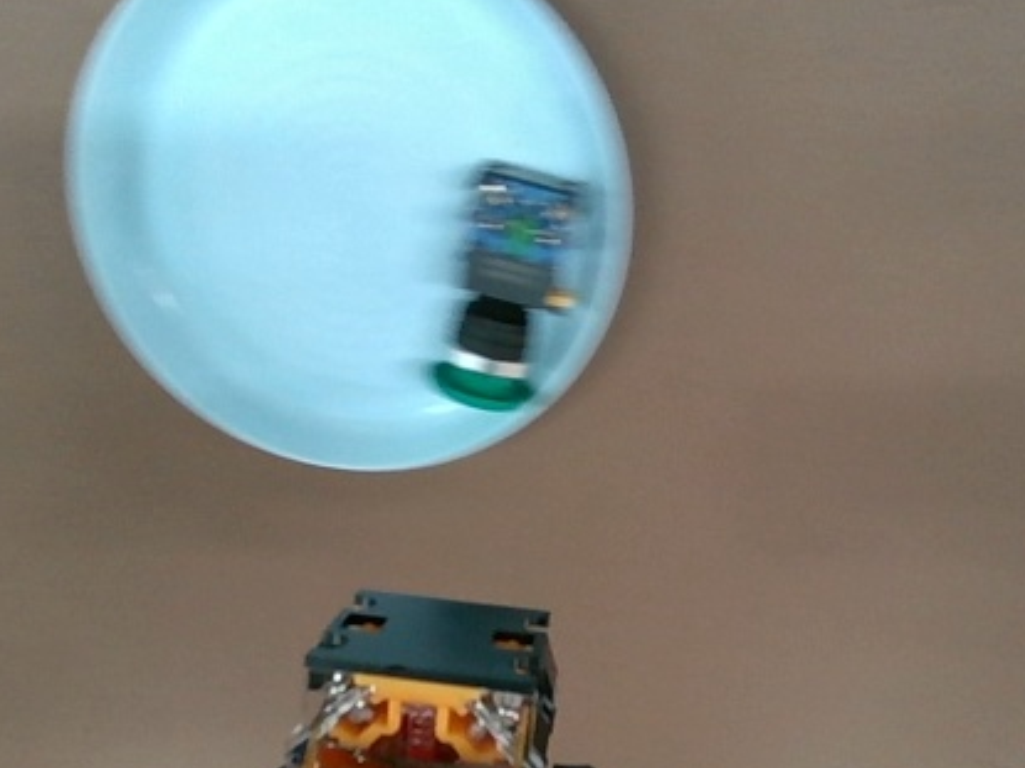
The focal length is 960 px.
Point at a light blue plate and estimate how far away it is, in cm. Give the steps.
Location: (295, 100)
Endpoints: (70, 188), (628, 188)
Apparent size = 628 - 70 = 558 px
Actual size ≈ 18.7 cm
Distance = focal length · actual size / apparent size = 960 · 18.7 / 558 = 32.2 cm
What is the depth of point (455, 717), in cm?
12.8
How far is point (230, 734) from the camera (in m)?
0.449
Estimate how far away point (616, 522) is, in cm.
38.2
